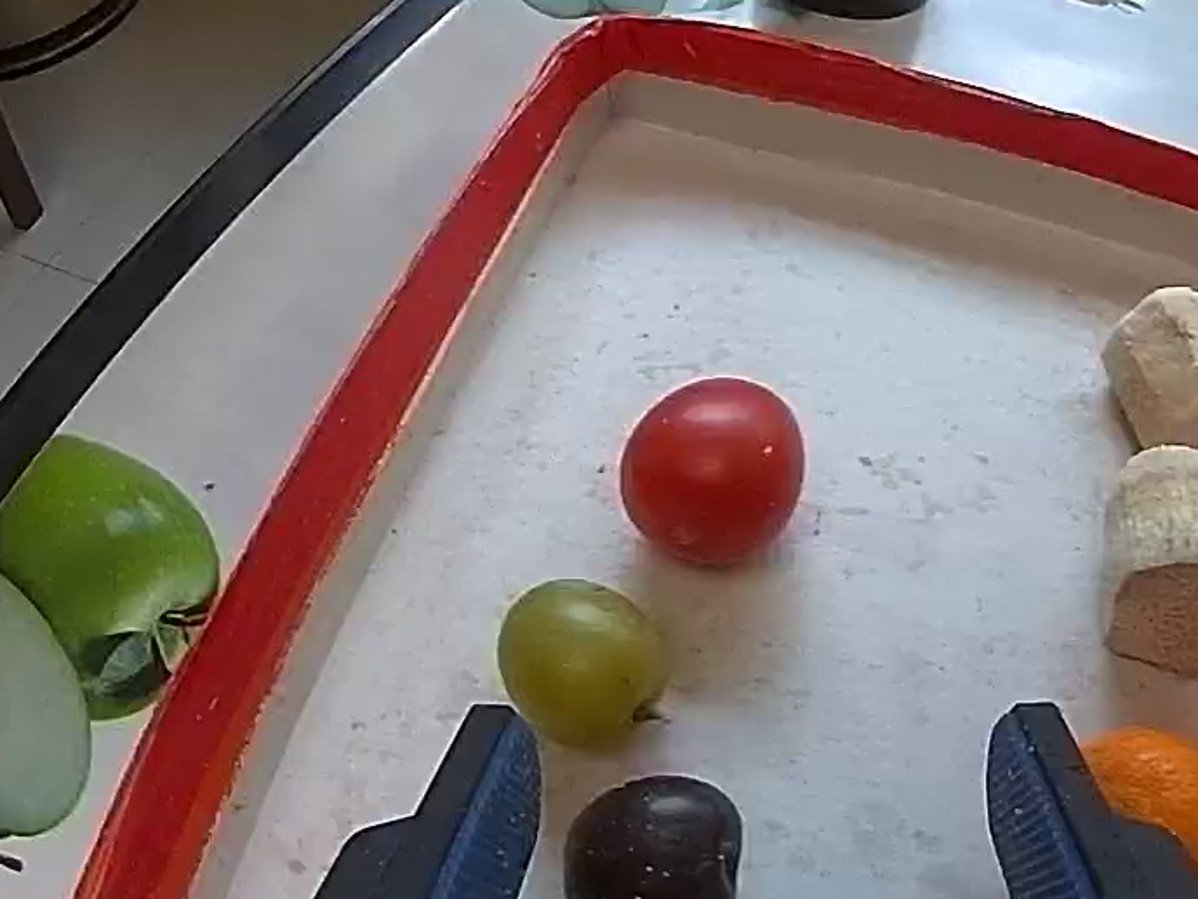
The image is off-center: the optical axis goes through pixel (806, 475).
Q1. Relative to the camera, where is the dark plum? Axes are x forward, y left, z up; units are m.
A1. [0.140, 0.015, -0.057]

